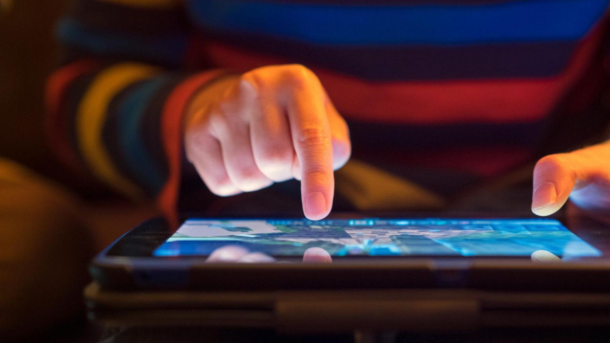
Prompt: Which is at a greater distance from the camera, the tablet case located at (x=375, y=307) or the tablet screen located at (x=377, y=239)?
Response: The tablet screen is farther.

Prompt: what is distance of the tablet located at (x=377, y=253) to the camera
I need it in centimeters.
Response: Somewhere near 29.2 cm.

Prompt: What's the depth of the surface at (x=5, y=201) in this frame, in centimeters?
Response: Its depth is about 44.1 cm.

